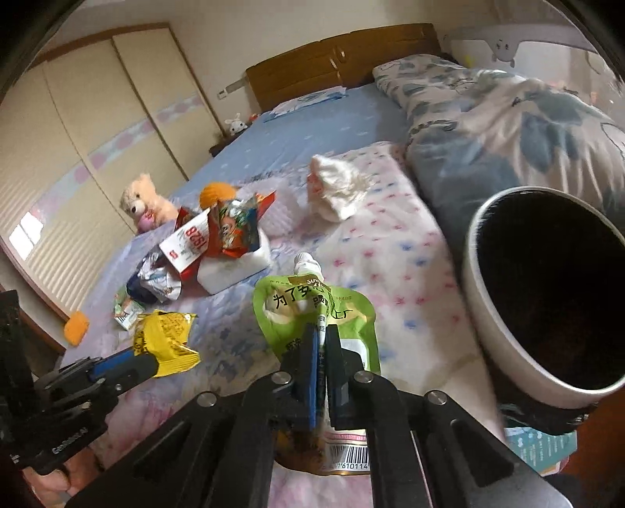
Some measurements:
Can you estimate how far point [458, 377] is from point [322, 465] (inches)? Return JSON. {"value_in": 3.5}
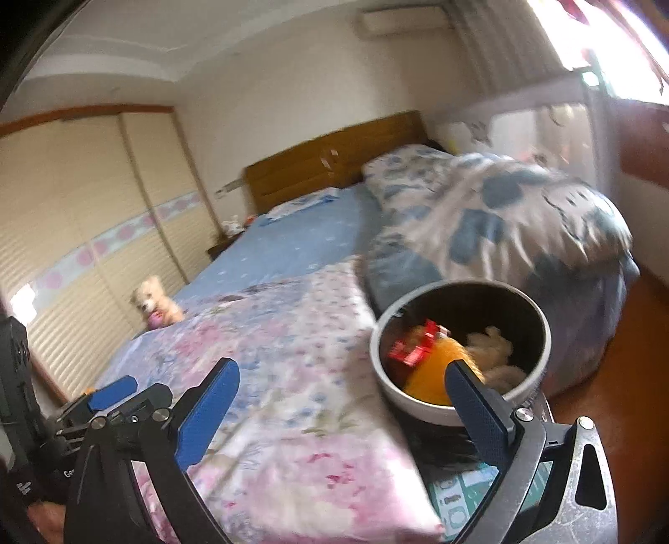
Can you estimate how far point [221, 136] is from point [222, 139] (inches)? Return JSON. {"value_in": 1.5}
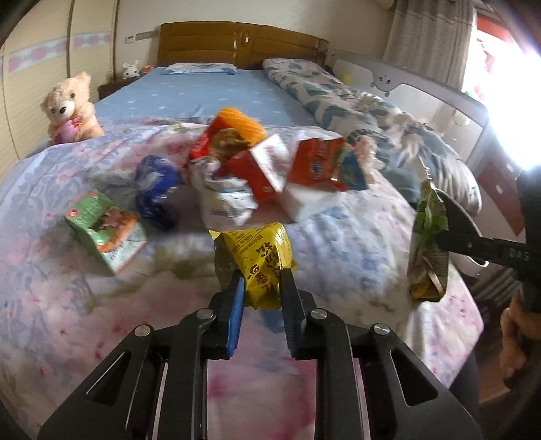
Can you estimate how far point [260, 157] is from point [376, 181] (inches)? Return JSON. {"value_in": 9.6}
